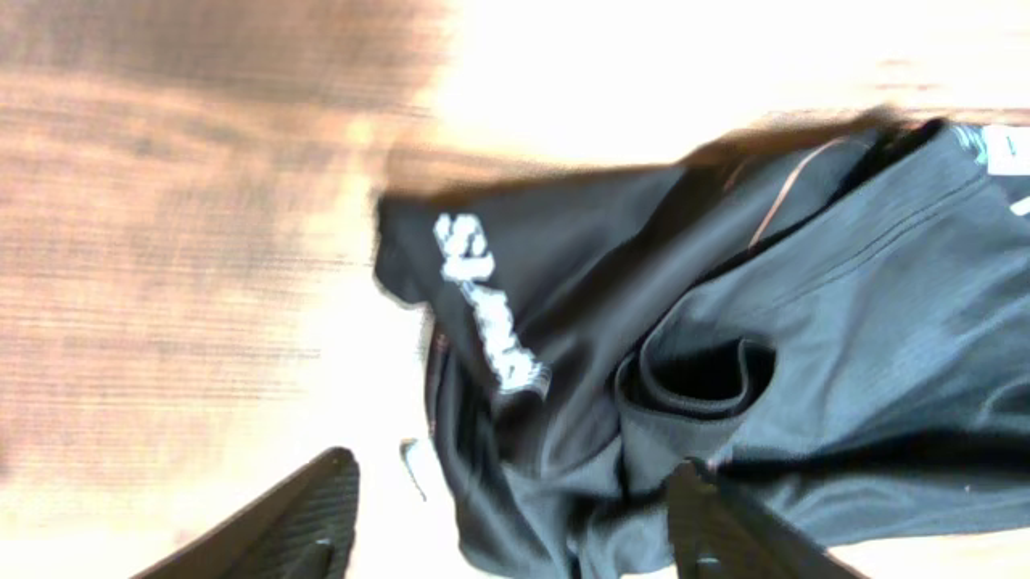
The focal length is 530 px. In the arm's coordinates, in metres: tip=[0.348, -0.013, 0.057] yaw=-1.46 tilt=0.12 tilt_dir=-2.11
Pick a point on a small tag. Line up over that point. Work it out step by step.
Small tag: at (1000, 134)
Where the gripper would land: (496, 333)
Error right in the image ≈ 0.134 m
Error up in the image ≈ 0.045 m
Image right, in the arm's axes = (cos(yaw), sin(yaw)) = (cos(-1.46), sin(-1.46)) = (0.111, -0.994)
Image up, in the arm's axes = (-sin(yaw), cos(yaw)) = (0.994, 0.111)
Move = error right × image right + error up × image up = 0.134 × (0.111, -0.994) + 0.045 × (0.994, 0.111) = (0.060, -0.128) m
Target = tip + move = (0.348, -0.013) + (0.060, -0.128) = (0.408, -0.141) m
Length of the move = √(0.060² + (-0.128)²) = 0.141 m
Lined up to begin with (within 0.02 m)? 0.141 ≥ 0.02, so no
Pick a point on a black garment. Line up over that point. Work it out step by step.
Black garment: at (770, 327)
Where the gripper would land: (496, 333)
Error right in the image ≈ 0.074 m
Error up in the image ≈ -0.002 m
Image right, in the arm's axes = (cos(yaw), sin(yaw)) = (cos(-1.46), sin(-1.46)) = (0.111, -0.994)
Image up, in the arm's axes = (-sin(yaw), cos(yaw)) = (0.994, 0.111)
Move = error right × image right + error up × image up = 0.074 × (0.111, -0.994) + (-0.002) × (0.994, 0.111) = (0.006, -0.074) m
Target = tip + move = (0.348, -0.013) + (0.006, -0.074) = (0.354, -0.087) m
Length of the move = √(0.006² + (-0.074)²) = 0.074 m
Lined up to begin with (within 0.02 m)? 0.074 ≥ 0.02, so no
